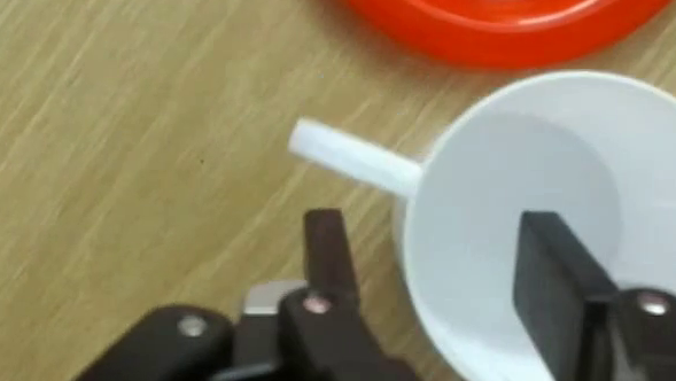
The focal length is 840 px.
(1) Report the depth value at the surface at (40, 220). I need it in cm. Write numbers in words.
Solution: Twenty-five centimetres
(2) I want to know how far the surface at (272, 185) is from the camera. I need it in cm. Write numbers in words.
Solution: Twenty-six centimetres
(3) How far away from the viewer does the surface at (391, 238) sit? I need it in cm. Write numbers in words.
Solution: Twenty-six centimetres
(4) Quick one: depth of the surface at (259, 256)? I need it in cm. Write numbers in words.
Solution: Twenty-six centimetres
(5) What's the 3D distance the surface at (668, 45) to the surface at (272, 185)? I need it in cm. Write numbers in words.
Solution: Thirteen centimetres
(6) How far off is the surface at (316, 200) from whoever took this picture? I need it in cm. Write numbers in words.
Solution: Twenty-six centimetres
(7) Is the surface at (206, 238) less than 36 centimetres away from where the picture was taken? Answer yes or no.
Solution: Yes
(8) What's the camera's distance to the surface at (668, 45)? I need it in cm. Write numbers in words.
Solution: Twenty-six centimetres
